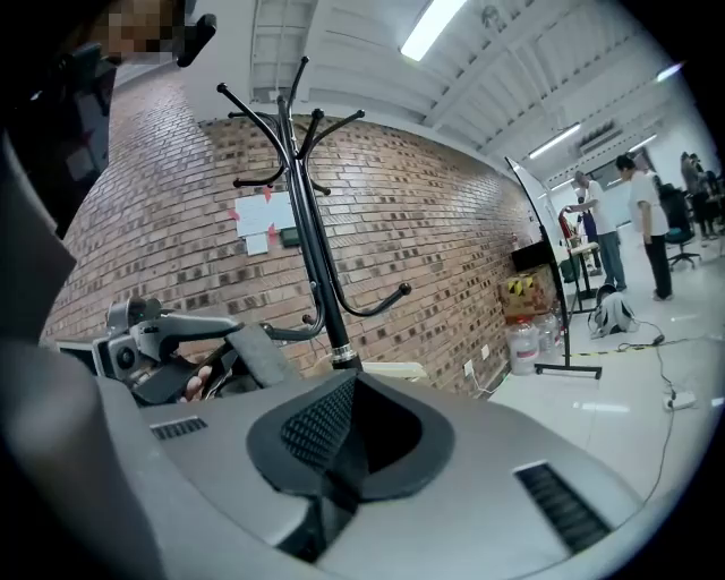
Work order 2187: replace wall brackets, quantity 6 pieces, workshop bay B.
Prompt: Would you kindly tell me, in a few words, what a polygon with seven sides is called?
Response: A heptagon

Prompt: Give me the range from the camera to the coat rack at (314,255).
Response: About 270 millimetres.

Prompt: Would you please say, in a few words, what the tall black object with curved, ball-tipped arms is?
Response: A coat stand

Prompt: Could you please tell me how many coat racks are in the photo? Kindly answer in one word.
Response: One

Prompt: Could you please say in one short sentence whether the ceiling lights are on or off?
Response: The ceiling lights are on.

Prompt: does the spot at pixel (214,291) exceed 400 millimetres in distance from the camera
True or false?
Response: True.

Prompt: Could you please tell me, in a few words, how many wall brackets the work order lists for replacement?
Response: 6 pieces

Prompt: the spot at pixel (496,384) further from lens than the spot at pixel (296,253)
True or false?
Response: True.

